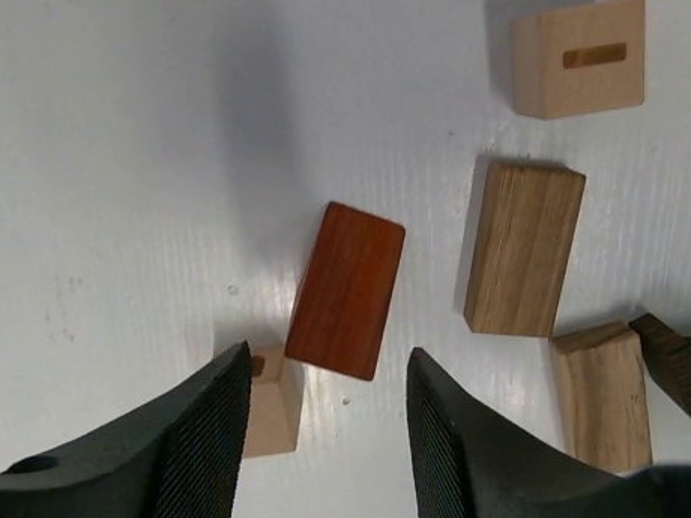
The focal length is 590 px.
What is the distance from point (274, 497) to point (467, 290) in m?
0.121

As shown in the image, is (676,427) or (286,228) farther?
(676,427)

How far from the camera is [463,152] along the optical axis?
0.202 metres

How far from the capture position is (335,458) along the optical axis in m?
0.239

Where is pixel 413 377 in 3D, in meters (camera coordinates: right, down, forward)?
(0.015, 0.027, 0.130)

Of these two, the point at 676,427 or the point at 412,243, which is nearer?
the point at 412,243

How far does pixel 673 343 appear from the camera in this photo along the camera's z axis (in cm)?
19.8

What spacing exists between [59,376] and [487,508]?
0.692 ft

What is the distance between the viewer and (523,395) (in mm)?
231

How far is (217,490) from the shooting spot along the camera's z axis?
0.111 m

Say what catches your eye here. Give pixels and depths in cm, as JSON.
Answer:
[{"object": "small tan block", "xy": [271, 398], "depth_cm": 19.6}, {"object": "tan cuboid", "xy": [523, 248], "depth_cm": 19.8}, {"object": "reddish-brown block", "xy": [346, 290], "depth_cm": 19.4}]

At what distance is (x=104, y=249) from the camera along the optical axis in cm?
21.2

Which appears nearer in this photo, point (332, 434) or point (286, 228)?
point (286, 228)

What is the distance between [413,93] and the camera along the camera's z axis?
196 millimetres

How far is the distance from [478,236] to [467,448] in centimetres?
13.3

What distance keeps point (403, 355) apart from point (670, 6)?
0.483 ft

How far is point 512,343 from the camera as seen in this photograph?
224 mm

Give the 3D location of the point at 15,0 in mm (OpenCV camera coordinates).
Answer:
(-103, -81, 187)
